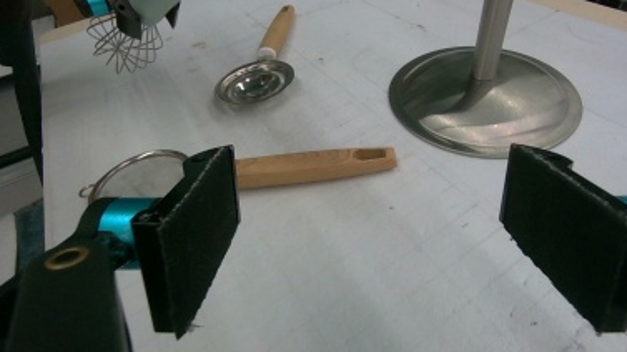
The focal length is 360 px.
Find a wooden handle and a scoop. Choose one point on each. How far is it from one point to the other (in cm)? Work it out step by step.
Wooden handle: at (306, 166), depth ≈ 23.8 cm
Scoop: at (258, 80), depth ≈ 33.1 cm
Offset in the image plane ≈ 9.1 cm
Depth offset = 33.1 − 23.8 = 9.3 cm
Straight-line distance = √(offset in the image plane² + depth offset²) = √(9.1² + 9.3²) = 13.0 cm
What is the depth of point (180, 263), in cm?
6.8
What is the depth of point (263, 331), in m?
0.181
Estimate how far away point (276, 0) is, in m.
0.492
